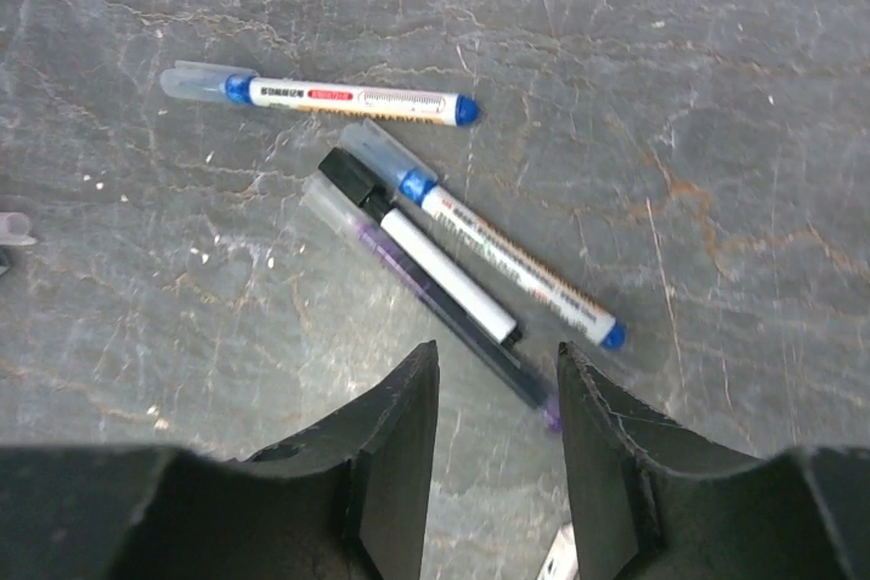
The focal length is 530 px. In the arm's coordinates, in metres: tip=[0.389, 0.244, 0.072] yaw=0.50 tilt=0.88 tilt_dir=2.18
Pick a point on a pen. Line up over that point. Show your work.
Pen: at (201, 82)
Going straight down, the gripper lands at: (517, 335)
Offset right in the image ≈ -0.133 m
Offset up in the image ≈ 0.103 m
Image right, in the arm's axes = (cos(yaw), sin(yaw)) = (cos(0.50), sin(0.50)) = (0.878, 0.479)
Image up, in the arm's axes = (-sin(yaw), cos(yaw)) = (-0.479, 0.878)
Move = offset right × image right + offset up × image up = -0.133 × (0.878, 0.479) + 0.103 × (-0.479, 0.878) = (-0.166, 0.027) m
New position = tip + move = (0.389, 0.244) + (-0.166, 0.027) = (0.223, 0.271) m
Length of the move = √((-0.166)² + 0.027²) = 0.168 m
Lined up already (within 0.02 m)? 0.168 ≥ 0.02, so no
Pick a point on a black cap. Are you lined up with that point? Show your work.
Black cap: at (340, 167)
Going straight down, the gripper lands at: (517, 335)
Offset right in the image ≈ -0.071 m
Offset up in the image ≈ 0.066 m
Image right, in the arm's axes = (cos(yaw), sin(yaw)) = (cos(0.50), sin(0.50)) = (0.878, 0.479)
Image up, in the arm's axes = (-sin(yaw), cos(yaw)) = (-0.479, 0.878)
Move = offset right × image right + offset up × image up = -0.071 × (0.878, 0.479) + 0.066 × (-0.479, 0.878) = (-0.094, 0.024) m
New position = tip + move = (0.389, 0.244) + (-0.094, 0.024) = (0.295, 0.268) m
Length of the move = √((-0.094)² + 0.024²) = 0.097 m
Lined up (within 0.02 m)? 0.097 ≥ 0.02, so no
